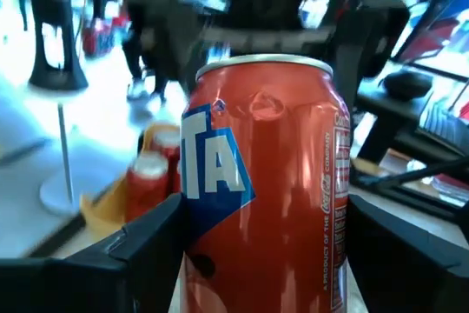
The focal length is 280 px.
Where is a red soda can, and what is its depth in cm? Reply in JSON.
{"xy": [147, 173], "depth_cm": 40.0}
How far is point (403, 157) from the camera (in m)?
1.043
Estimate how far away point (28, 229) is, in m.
1.414
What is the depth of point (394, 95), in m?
1.089
